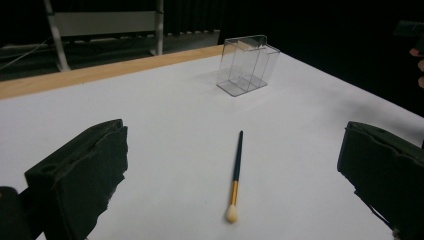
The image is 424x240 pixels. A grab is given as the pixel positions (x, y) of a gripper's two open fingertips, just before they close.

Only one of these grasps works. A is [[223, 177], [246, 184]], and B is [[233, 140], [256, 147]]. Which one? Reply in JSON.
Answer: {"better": "A", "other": "misses"}

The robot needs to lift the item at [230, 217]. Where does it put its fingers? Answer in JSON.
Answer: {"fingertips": [[223, 181], [245, 186]]}

